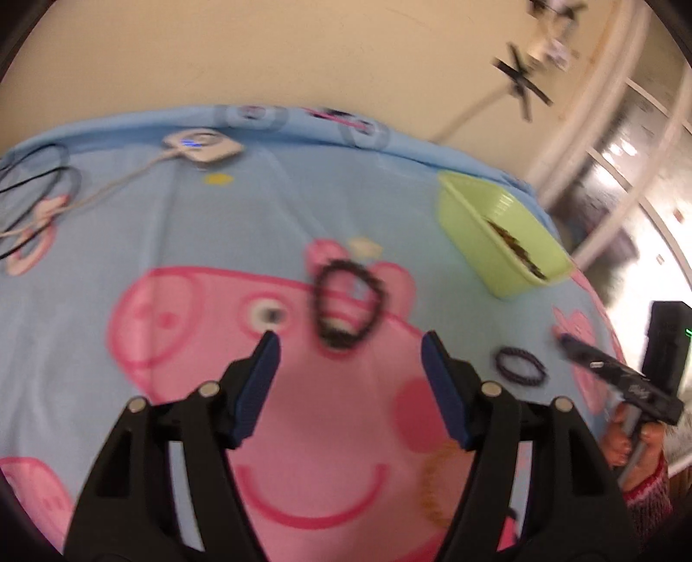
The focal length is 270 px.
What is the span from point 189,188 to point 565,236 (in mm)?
840

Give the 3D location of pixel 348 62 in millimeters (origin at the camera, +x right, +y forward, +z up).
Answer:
(-1, 273, 285)

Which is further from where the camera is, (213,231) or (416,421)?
(213,231)

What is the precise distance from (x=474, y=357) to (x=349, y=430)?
0.382 feet

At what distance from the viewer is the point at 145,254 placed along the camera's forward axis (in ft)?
0.484

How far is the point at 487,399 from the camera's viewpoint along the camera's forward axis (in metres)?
0.068

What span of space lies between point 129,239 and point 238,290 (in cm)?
10.1

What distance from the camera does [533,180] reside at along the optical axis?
574mm

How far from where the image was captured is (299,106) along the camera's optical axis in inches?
12.12

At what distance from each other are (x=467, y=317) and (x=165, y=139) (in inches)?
14.67

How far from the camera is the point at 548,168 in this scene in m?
0.529

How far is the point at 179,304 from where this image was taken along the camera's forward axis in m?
0.139

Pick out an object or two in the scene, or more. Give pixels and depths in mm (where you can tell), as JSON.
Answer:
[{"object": "orange-brown bracelet", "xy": [435, 489]}, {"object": "black bead bracelet", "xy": [348, 305]}, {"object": "light green tray", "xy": [476, 234], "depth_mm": 237}, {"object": "small dark purple bracelet", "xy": [519, 366]}]

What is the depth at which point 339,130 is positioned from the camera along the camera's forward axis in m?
0.316

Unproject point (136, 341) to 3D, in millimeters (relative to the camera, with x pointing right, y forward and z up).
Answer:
(-121, 113, -37)

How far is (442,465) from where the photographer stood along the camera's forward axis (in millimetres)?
125

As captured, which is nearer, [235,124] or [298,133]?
[235,124]

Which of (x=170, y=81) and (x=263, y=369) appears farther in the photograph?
(x=170, y=81)
